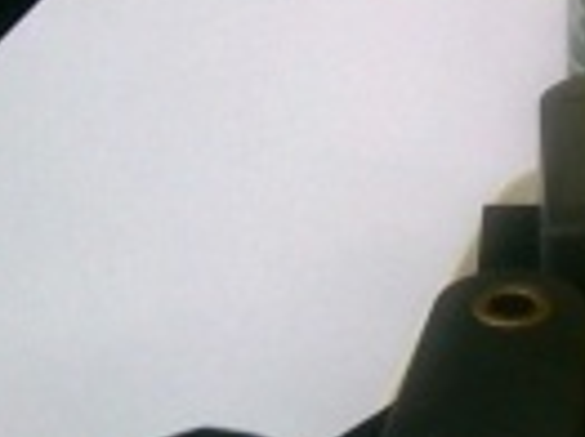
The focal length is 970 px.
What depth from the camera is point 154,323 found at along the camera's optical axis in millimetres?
387

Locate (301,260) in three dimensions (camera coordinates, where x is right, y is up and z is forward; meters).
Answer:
(0.005, -0.015, 0.374)

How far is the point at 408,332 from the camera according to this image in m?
0.34

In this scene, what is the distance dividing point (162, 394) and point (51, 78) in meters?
0.20

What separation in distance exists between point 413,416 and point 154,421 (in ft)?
1.01

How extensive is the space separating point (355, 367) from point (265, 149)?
0.376 ft

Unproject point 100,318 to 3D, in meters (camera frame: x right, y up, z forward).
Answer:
(-0.069, -0.037, 0.399)

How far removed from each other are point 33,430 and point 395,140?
0.544ft

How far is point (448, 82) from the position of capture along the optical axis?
395 mm

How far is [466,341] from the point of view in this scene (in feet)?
0.23

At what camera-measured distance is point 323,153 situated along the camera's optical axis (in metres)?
0.40

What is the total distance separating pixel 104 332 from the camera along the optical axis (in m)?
0.39

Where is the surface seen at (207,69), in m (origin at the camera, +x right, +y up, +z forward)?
(-0.036, 0.069, 0.458)

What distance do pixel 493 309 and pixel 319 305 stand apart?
28.6 cm

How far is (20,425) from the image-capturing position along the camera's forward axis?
38.4cm

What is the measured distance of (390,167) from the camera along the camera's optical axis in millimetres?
383

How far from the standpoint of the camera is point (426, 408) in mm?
64
